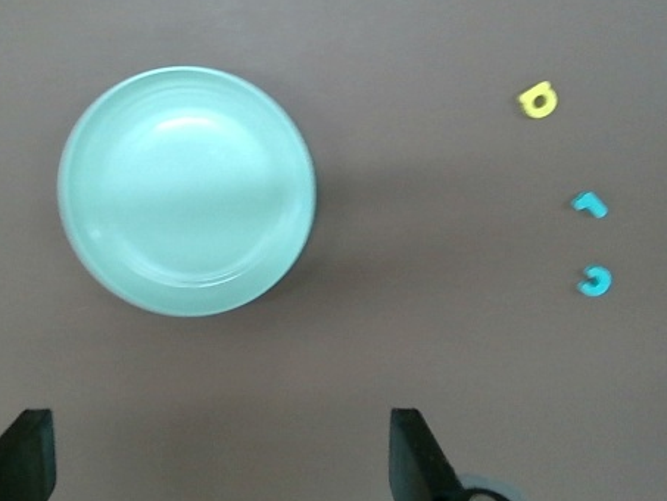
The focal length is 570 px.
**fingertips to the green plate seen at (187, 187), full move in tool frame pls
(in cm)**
left: 4.8; up: 5.0; forward: 30.6

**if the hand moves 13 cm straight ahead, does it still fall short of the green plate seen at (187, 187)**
yes

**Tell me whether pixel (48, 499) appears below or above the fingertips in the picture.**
below

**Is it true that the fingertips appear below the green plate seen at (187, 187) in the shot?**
yes

